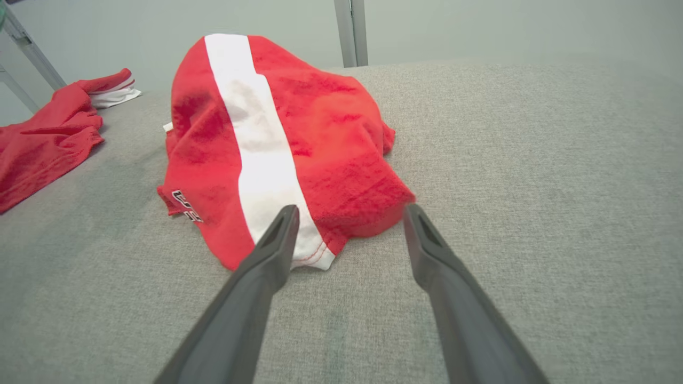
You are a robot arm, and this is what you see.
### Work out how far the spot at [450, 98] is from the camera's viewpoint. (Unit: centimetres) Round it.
27

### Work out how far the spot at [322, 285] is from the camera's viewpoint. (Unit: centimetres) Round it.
16

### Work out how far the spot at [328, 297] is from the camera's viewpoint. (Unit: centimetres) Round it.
15

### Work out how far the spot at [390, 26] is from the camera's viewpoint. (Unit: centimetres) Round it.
62

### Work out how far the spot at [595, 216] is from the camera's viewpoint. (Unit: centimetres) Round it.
15

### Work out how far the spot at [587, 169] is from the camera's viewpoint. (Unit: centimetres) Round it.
18

